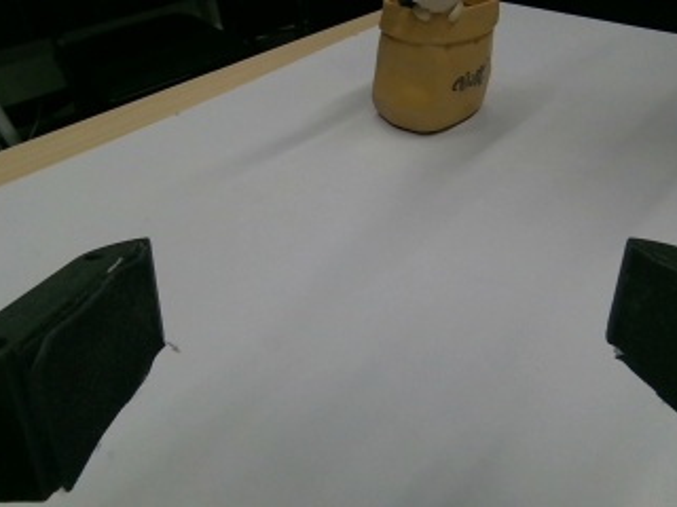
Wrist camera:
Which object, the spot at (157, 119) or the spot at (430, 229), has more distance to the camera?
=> spot at (157, 119)
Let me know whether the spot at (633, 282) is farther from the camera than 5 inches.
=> no
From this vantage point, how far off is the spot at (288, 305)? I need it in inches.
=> 8.5
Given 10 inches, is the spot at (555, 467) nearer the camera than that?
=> yes
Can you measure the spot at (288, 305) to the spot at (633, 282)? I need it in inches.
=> 6.0
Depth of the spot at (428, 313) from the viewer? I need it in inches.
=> 8.1
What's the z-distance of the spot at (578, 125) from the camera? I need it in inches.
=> 12.4
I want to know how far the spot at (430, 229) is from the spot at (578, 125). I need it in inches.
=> 6.2
